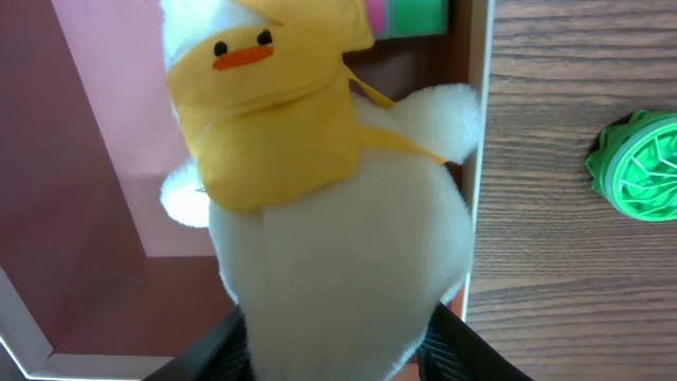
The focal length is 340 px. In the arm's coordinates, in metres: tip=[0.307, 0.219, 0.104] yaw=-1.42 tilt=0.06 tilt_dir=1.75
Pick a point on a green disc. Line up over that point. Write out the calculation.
Green disc: at (630, 165)
Where the gripper would land: (334, 315)
Error right in the picture ~ 0.132 m
Error up in the picture ~ 0.015 m
Picture right, in the arm's axes = (cos(yaw), sin(yaw)) = (cos(-1.42), sin(-1.42)) = (0.150, -0.989)
Picture up, in the arm's axes = (-sin(yaw), cos(yaw)) = (0.989, 0.150)
Move = error right * picture right + error up * picture up = 0.132 * (0.150, -0.989) + 0.015 * (0.989, 0.150) = (0.035, -0.128) m
Goal = tip + move = (0.307, 0.219) + (0.035, -0.128) = (0.342, 0.091) m
Distance to move = sqrt(0.035**2 + (-0.128)**2) = 0.133 m
Lined up to begin with (within 0.02 m)? 0.133 >= 0.02, so no
